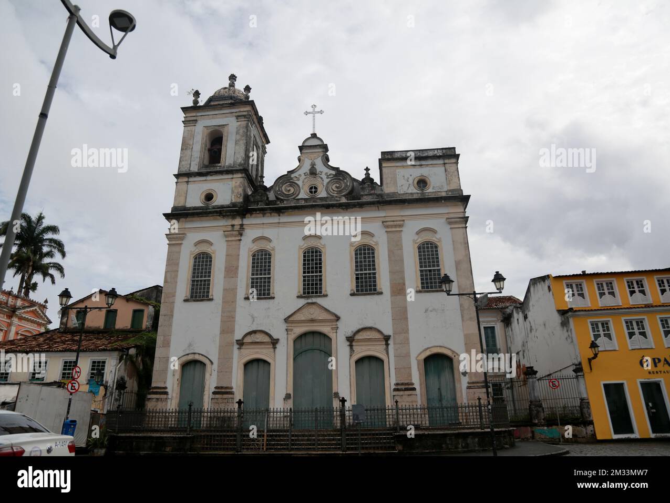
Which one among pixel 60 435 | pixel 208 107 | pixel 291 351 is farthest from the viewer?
pixel 208 107

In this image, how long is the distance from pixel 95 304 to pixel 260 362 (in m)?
14.0

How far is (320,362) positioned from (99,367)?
36.4 feet

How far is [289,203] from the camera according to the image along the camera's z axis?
2160 centimetres

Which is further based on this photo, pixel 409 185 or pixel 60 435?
pixel 409 185

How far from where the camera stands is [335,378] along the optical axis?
60.6 ft

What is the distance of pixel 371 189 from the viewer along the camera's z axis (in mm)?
21650

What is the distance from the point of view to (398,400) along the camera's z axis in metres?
17.8

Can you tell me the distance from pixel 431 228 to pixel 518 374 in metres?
14.7

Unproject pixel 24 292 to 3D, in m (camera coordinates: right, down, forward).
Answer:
(-27.74, 3.63, 39.82)

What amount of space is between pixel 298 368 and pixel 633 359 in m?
15.0

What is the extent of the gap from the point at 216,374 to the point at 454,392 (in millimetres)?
9857

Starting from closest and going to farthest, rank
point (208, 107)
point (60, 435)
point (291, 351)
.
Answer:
point (60, 435), point (291, 351), point (208, 107)

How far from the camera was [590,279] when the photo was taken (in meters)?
22.1

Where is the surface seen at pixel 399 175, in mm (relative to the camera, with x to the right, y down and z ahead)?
(3131, -3659, 21720)

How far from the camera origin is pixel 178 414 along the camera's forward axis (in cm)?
1806

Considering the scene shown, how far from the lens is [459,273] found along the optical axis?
19.5 meters

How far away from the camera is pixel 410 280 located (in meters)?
19.7

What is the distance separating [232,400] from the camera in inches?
727

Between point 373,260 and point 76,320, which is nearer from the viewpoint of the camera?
point 373,260

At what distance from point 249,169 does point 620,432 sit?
68.6ft

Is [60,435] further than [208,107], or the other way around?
[208,107]

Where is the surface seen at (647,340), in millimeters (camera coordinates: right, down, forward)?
(14316, 4060, 20610)
